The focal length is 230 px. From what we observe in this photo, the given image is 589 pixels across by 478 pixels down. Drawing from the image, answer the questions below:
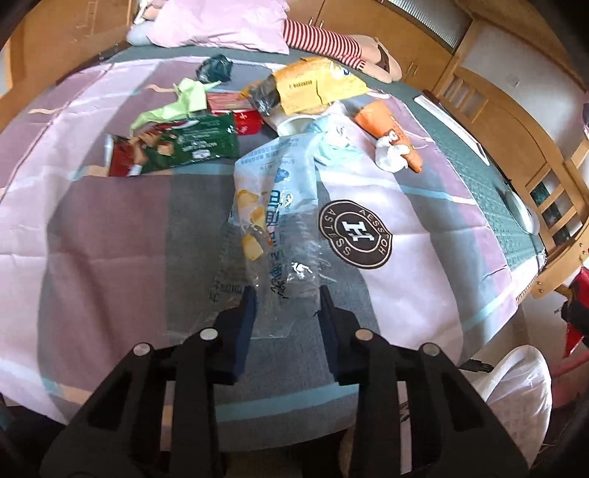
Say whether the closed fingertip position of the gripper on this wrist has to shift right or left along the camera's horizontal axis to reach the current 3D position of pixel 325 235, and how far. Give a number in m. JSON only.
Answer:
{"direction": "right", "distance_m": 0.037}

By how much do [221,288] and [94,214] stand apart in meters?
0.135

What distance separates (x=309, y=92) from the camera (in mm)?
165

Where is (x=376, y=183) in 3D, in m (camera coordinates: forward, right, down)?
(0.273, 0.118, -0.070)

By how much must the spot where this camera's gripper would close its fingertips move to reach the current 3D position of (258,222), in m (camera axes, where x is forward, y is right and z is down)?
(0.008, -0.016, -0.043)

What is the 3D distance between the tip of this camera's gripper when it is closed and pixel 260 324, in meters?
0.023

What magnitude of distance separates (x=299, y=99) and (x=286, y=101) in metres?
0.012

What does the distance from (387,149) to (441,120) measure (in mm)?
931

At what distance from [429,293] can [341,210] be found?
132 mm

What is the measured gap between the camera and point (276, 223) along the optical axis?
13.6cm

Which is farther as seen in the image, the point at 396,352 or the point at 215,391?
the point at 215,391

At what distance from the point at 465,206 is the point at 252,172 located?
16.95 inches

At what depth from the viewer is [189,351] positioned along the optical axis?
6.5cm

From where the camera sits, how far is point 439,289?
0.208 meters

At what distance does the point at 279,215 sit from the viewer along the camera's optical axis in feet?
0.451

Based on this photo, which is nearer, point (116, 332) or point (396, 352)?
point (396, 352)

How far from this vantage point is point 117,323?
113 millimetres

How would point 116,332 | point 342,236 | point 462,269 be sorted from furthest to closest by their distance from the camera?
point 462,269 → point 342,236 → point 116,332

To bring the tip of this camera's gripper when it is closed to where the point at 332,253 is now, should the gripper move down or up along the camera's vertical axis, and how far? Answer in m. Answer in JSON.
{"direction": "up", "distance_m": 0.020}

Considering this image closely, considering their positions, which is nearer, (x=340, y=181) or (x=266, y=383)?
(x=266, y=383)

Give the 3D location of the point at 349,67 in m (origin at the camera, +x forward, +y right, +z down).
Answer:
(0.782, 0.291, -0.766)

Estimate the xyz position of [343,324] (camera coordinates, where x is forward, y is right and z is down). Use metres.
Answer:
(0.084, 0.023, 0.036)

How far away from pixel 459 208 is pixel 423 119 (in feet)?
1.720

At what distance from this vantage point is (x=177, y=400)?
45 mm

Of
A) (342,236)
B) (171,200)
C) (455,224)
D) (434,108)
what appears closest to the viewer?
(171,200)

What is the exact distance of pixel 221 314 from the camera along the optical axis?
91 mm

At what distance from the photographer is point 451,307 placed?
19.9cm
